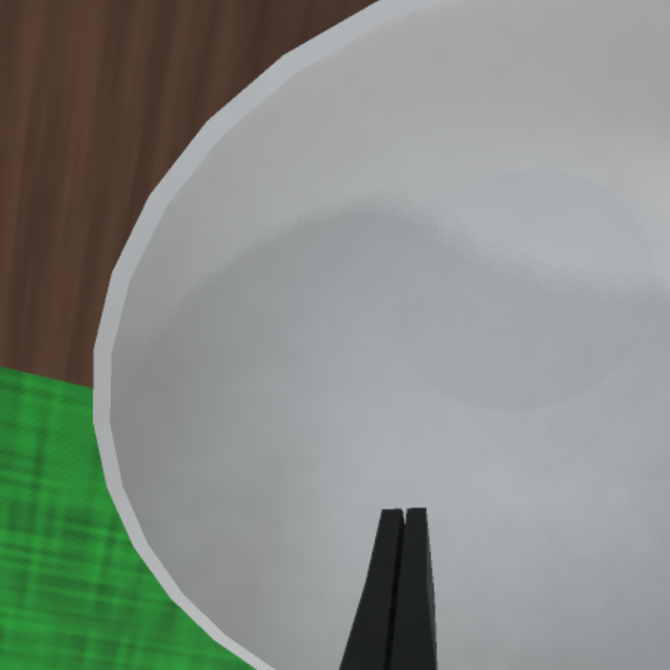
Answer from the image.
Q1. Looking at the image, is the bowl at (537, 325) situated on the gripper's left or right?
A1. Right

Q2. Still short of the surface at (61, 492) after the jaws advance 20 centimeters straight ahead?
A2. No

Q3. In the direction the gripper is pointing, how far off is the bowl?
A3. 10.9 centimeters

